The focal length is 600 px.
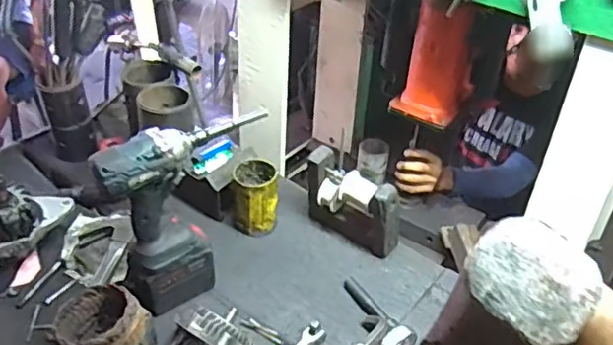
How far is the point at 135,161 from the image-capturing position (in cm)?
75.5

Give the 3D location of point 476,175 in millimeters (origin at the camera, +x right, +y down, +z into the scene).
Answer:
(395, 8, 1406)

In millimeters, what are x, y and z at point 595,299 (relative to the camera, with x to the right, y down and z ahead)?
(89, 39, 187)

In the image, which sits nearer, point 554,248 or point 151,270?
point 554,248

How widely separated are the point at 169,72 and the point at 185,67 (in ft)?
0.124

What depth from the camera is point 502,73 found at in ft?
5.208

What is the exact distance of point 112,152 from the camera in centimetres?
76.5

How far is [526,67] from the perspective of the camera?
1535 mm

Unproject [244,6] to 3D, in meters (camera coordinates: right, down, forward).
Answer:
(-0.124, -0.333, 1.213)

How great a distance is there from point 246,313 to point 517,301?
0.785m

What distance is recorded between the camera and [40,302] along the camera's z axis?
0.943 m

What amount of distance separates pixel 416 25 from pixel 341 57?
38.5 cm

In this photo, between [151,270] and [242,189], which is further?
[242,189]

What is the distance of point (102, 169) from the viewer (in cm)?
74.1

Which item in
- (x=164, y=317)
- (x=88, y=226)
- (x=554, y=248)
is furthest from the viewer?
(x=88, y=226)

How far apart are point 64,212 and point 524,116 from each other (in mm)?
1155

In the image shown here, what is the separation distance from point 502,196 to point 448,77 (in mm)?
393

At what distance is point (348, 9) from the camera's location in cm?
141.7

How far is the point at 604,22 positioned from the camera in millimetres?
799

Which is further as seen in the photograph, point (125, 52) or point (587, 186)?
point (125, 52)

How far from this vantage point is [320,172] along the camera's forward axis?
100.7 cm

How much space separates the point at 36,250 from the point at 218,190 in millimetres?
317

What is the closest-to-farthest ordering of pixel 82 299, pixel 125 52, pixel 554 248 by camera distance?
pixel 554 248 → pixel 82 299 → pixel 125 52
